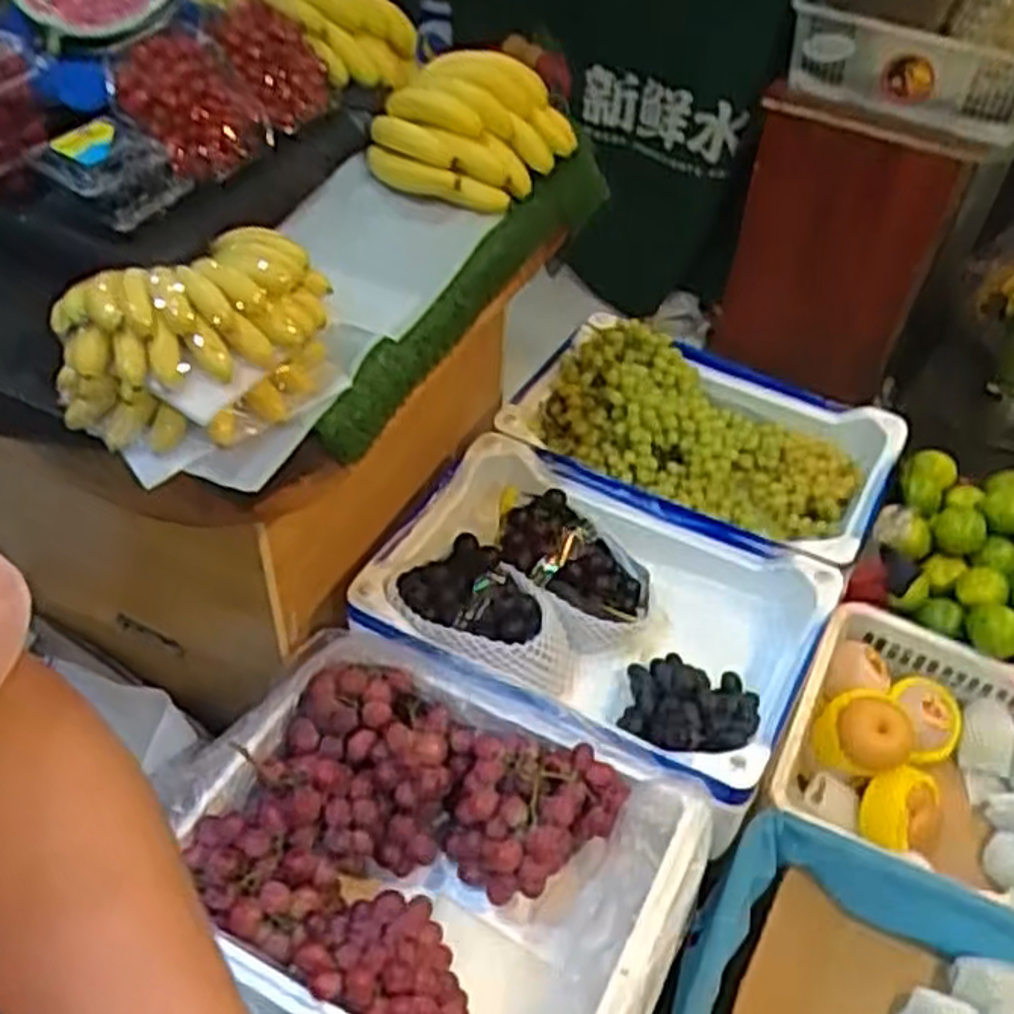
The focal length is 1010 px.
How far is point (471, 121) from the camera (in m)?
1.087
